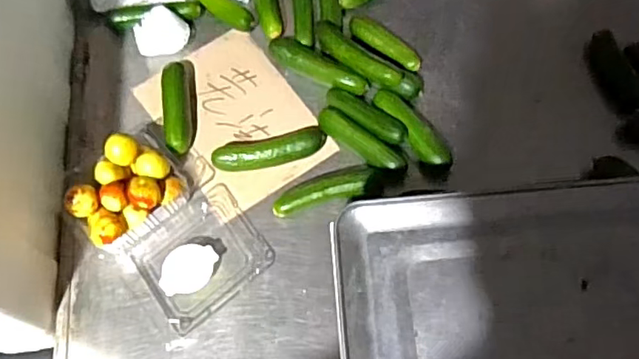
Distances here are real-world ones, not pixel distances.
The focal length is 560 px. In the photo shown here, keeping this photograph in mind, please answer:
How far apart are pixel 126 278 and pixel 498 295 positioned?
38.0cm

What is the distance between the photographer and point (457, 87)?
2.283 feet

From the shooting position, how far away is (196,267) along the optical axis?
1.940ft

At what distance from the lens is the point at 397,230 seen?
505 mm

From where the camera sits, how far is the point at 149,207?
59.6 cm

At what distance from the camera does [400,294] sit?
0.485m

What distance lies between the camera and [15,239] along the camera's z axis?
552 millimetres

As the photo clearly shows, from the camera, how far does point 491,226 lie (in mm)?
501

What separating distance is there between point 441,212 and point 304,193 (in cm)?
17.7

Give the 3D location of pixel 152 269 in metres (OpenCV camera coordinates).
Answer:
(-0.183, 0.098, 0.614)

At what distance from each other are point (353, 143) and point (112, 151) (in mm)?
267

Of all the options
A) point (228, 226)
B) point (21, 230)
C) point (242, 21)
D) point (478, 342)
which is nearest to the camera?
point (478, 342)

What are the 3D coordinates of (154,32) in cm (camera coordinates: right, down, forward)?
(-21.2, -19.1, 72.4)

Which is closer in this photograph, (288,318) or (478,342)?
(478,342)

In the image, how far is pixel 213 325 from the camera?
58.2cm

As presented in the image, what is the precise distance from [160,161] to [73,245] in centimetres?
13.9

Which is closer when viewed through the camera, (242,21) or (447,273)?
(447,273)

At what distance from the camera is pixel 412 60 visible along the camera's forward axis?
2.300 ft

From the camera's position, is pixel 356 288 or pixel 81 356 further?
pixel 81 356

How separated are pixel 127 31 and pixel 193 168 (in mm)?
234

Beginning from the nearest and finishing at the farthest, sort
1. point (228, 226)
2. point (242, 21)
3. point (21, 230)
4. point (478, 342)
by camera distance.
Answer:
point (478, 342), point (21, 230), point (228, 226), point (242, 21)

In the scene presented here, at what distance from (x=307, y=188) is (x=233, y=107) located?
154 mm

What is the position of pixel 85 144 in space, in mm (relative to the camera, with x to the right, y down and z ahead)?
(-287, -43, 688)
